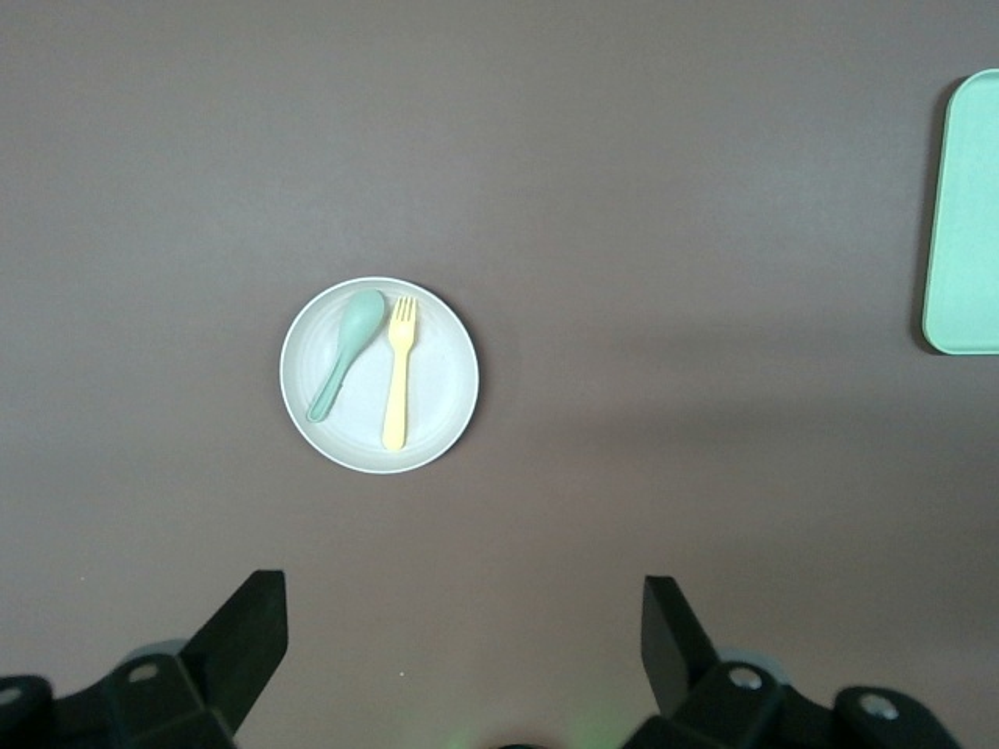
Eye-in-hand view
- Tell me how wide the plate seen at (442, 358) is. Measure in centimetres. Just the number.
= 20.0
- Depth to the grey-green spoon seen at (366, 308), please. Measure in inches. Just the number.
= 23.4
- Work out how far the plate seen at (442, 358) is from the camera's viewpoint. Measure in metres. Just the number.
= 0.619
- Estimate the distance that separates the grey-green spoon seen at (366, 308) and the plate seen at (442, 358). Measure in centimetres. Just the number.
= 9.1
